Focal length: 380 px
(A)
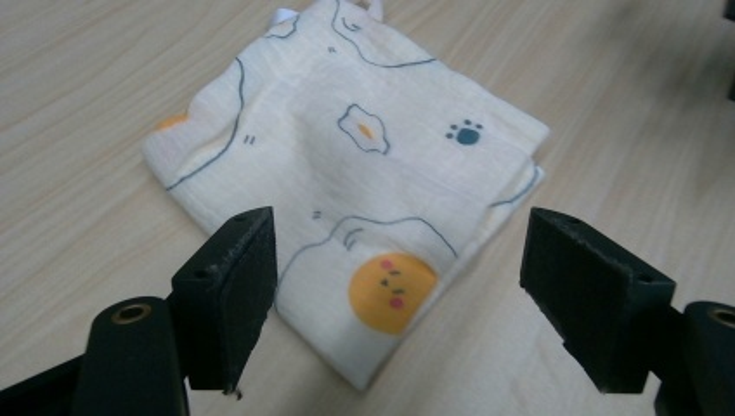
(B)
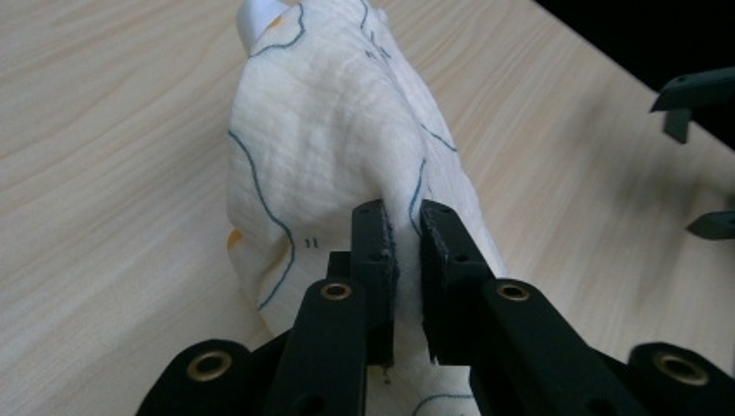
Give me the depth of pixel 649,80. I'd say 34.1 centimeters.
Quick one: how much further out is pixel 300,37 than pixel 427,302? Pixel 300,37 is 2.3 centimeters farther back.
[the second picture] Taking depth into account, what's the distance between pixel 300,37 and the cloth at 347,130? Roughly 3.5 centimeters in a straight line.
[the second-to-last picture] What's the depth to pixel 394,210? The depth is 16.1 centimeters.
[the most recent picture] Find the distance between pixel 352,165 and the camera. Depth: 10.6 centimeters.
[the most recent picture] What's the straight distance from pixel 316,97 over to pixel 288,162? Straight line: 2.2 centimeters.
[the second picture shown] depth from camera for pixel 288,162 Estimated at 11.7 centimeters.
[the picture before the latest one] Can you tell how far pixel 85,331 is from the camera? The camera is 14.6 centimeters from pixel 85,331.
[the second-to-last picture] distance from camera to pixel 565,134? About 20.7 centimeters from the camera.
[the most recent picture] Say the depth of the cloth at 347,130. That's 10.4 centimeters.
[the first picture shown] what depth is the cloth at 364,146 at Looks like 17.6 centimeters.
